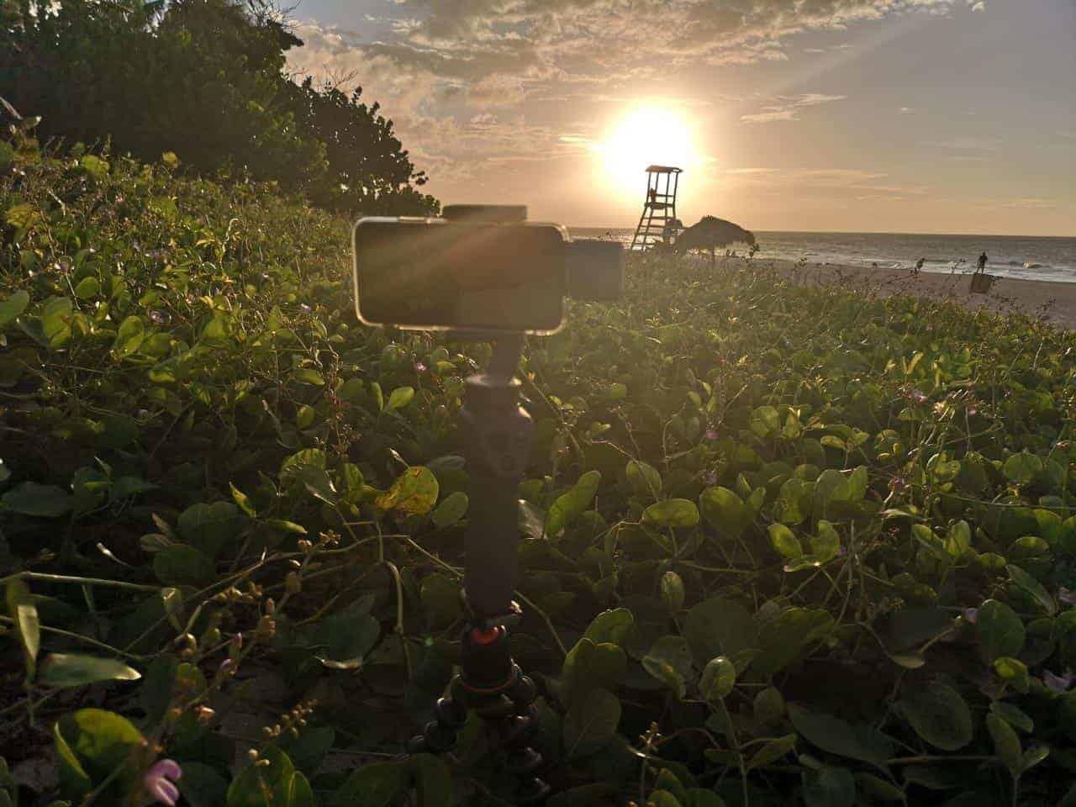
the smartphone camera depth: 608 mm
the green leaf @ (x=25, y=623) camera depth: 522 mm
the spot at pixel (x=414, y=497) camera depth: 904 mm
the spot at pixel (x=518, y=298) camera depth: 609 mm
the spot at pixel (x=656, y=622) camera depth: 872 mm
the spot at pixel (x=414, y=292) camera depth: 623 mm
